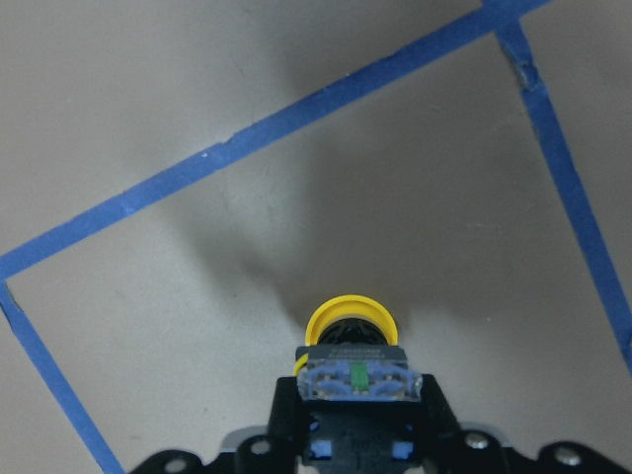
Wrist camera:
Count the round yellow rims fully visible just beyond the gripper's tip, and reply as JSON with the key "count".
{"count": 1}
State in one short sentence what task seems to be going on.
The gripper seems to be grasping or placing a round yellow-rimmed object inside a taped area.
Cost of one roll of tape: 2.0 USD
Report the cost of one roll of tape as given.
2.0 USD
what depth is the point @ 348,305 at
~19.5 centimeters
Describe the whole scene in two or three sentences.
A dark gripper reaches in from the bottom edge over a plain grey surface, close to a round object with a yellow rim and a dark center. Strips of blue tape mark out straight lines around the area. Soft shadows fall across the surface.
